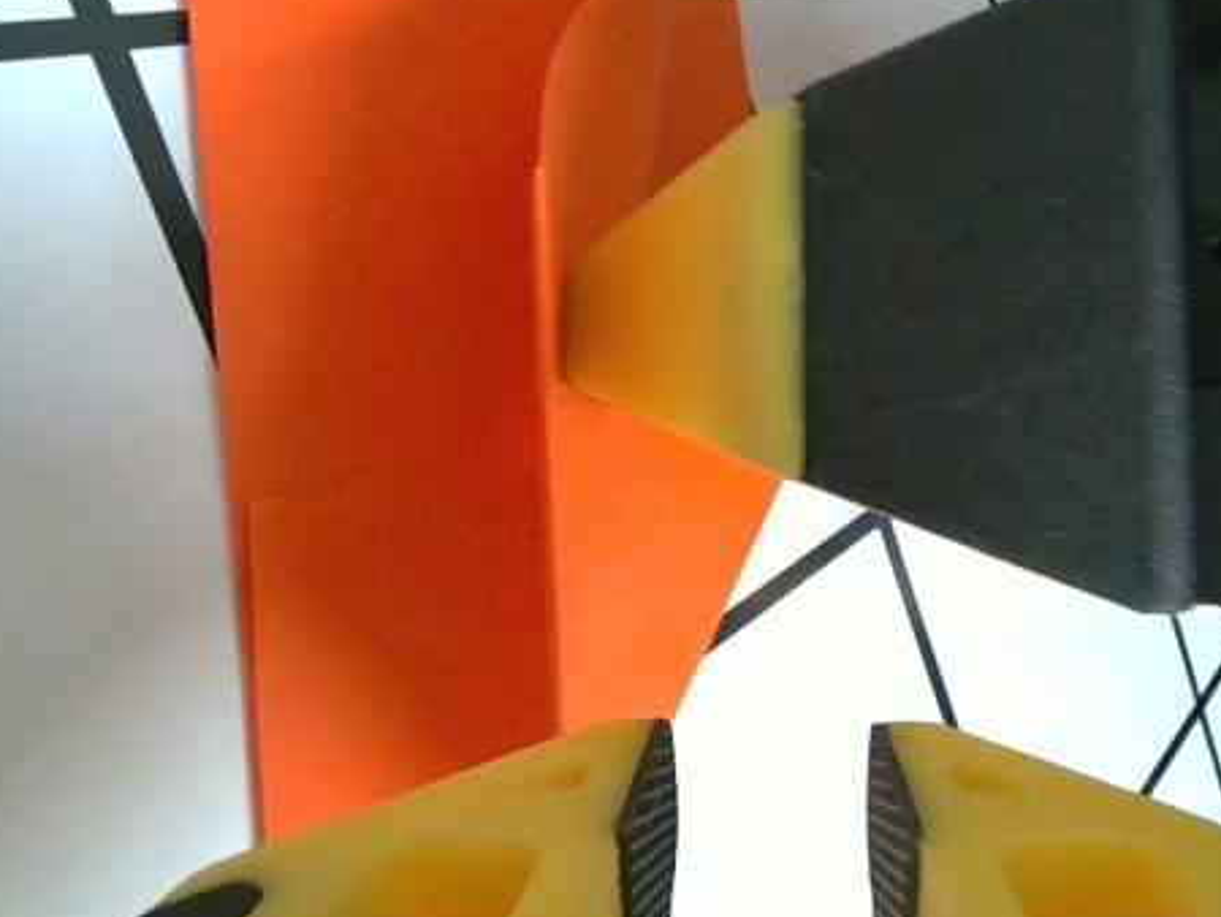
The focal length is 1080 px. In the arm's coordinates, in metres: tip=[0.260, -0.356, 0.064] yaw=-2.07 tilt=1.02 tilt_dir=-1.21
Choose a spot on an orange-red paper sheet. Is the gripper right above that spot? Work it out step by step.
Orange-red paper sheet: at (465, 39)
Going straight down, the gripper lands at: (439, 731)
Offset right in the image: about -0.005 m, ignoring height (the point only appears right of the landing spot because of the viewpoint)
Offset up in the image: about 0.092 m
Image right, in the arm's axes = (cos(yaw), sin(yaw)) = (cos(-2.07), sin(-2.07)) = (-0.479, -0.878)
Image up, in the arm's axes = (-sin(yaw), cos(yaw)) = (0.878, -0.479)
Move = offset right * image right + offset up * image up = -0.005 * (-0.479, -0.878) + 0.092 * (0.878, -0.479) = (0.083, -0.040) m
Target = tip + move = (0.260, -0.356) + (0.083, -0.040) = (0.343, -0.396) m
Length of the move = sqrt(0.083^2 + (-0.040)^2) = 0.092 m
Lined up (within 0.02 m)? 0.092 >= 0.02, so no
